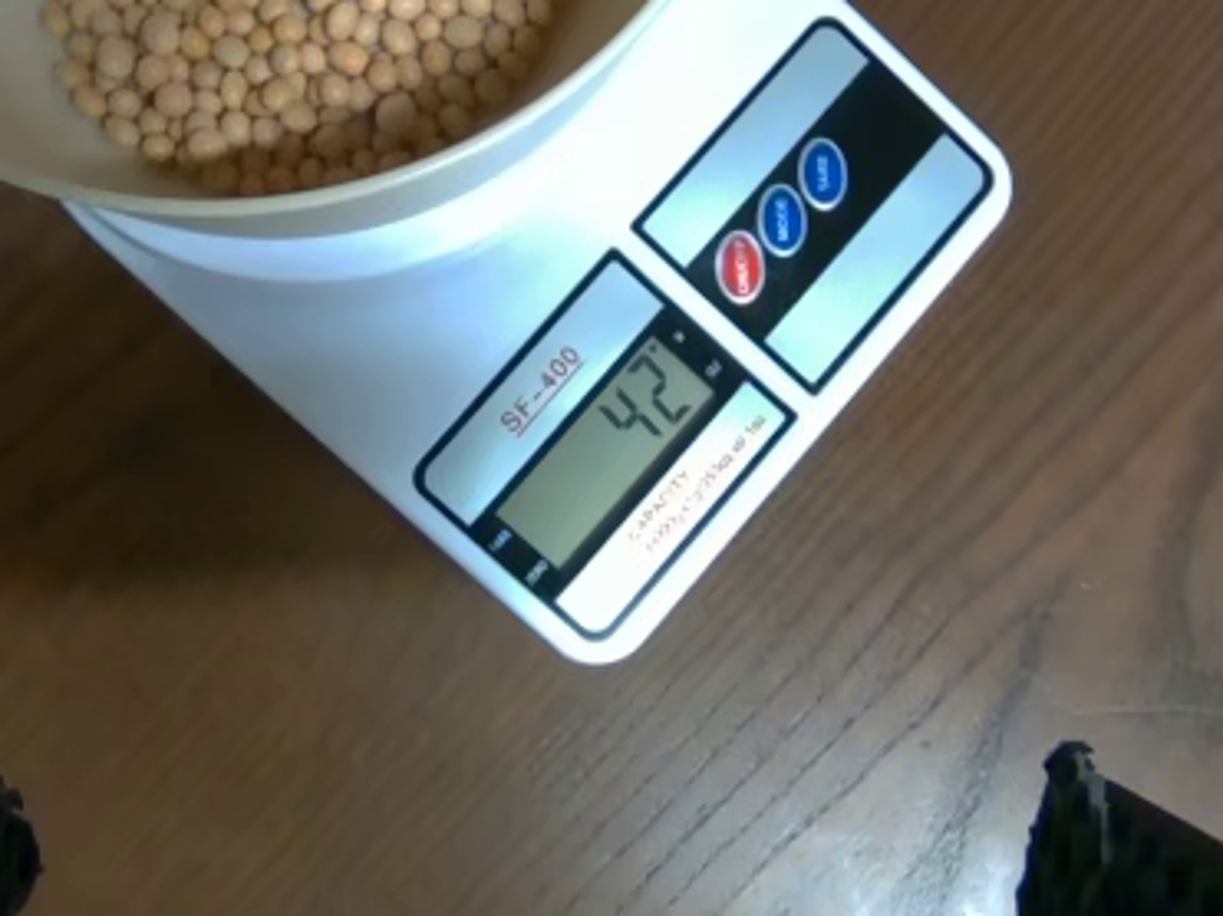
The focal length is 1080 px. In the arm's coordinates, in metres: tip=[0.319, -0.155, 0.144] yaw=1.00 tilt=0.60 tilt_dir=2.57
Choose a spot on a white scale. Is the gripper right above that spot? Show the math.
White scale: at (575, 387)
Where the gripper would land: (532, 695)
Gap right in the picture ≈ 0.009 m
Gap up in the picture ≈ 0.068 m
Picture right, in the arm's axes = (cos(yaw), sin(yaw)) = (cos(1.00), sin(1.00)) = (0.540, 0.841)
Picture up, in the arm's axes = (-sin(yaw), cos(yaw)) = (-0.841, 0.540)
Move = gap right × picture right + gap up × picture up = 0.009 × (0.540, 0.841) + 0.068 × (-0.841, 0.540) = (-0.052, 0.044) m
Target = tip + move = (0.319, -0.155) + (-0.052, 0.044) = (0.267, -0.111) m
Distance to move = √((-0.052)² + 0.044²) = 0.068 m
Lined up (within 0.02 m)? 0.068 ≥ 0.02, so no
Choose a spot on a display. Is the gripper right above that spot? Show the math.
Display: at (647, 406)
Where the gripper would land: (532, 695)
Gap right in the picture ≈ 0.026 m
Gap up in the picture ≈ 0.064 m
Picture right, in the arm's axes = (cos(yaw), sin(yaw)) = (cos(1.00), sin(1.00)) = (0.540, 0.841)
Picture up, in the arm's axes = (-sin(yaw), cos(yaw)) = (-0.841, 0.540)
Move = gap right × picture right + gap up × picture up = 0.026 × (0.540, 0.841) + 0.064 × (-0.841, 0.540) = (-0.040, 0.056) m
Target = tip + move = (0.319, -0.155) + (-0.040, 0.056) = (0.279, -0.099) m
Distance to move = √((-0.040)² + 0.056²) = 0.069 m
Lined up (within 0.02 m)? 0.069 ≥ 0.02, so no
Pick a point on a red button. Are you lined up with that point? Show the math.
Red button: at (736, 252)
Where the gripper would land: (532, 695)
Gap right in the picture ≈ 0.046 m
Gap up in the picture ≈ 0.099 m
Picture right, in the arm's axes = (cos(yaw), sin(yaw)) = (cos(1.00), sin(1.00)) = (0.540, 0.841)
Picture up, in the arm's axes = (-sin(yaw), cos(yaw)) = (-0.841, 0.540)
Move = gap right × picture right + gap up × picture up = 0.046 × (0.540, 0.841) + 0.099 × (-0.841, 0.540) = (-0.058, 0.092) m
Target = tip + move = (0.319, -0.155) + (-0.058, 0.092) = (0.261, -0.063) m
Distance to move = √((-0.058)² + 0.092²) = 0.109 m
Lined up (within 0.02 m)? 0.109 ≥ 0.02, so no
